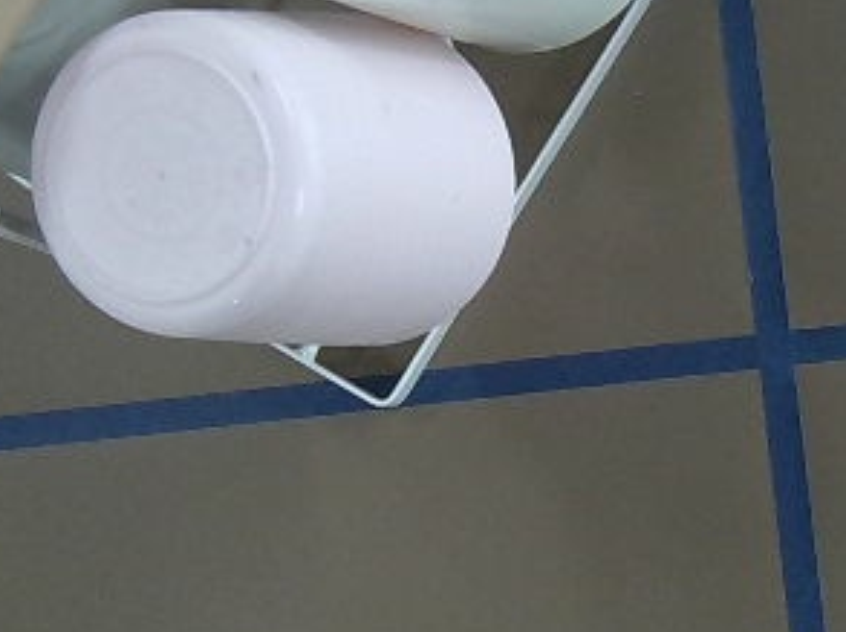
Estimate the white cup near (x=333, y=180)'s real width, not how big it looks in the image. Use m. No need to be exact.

~0.06 metres

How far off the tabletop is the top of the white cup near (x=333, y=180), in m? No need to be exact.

~0.16 metres

